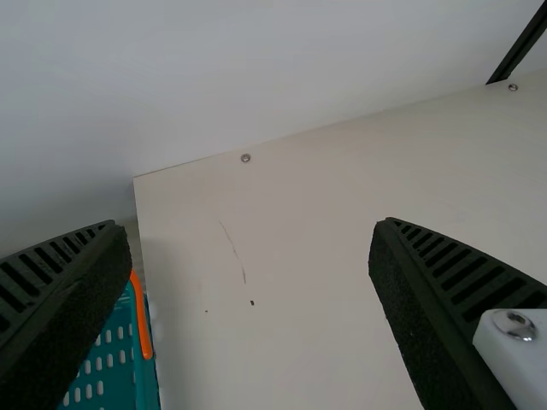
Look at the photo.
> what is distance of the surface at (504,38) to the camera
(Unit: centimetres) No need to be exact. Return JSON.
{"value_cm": 45}
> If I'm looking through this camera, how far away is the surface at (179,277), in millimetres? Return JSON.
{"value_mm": 431}
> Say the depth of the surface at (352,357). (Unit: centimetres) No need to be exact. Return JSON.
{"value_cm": 38}
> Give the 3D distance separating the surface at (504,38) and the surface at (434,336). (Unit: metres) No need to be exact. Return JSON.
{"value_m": 0.53}
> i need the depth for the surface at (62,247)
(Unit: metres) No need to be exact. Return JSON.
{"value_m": 0.10}
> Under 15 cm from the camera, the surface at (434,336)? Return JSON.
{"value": true}
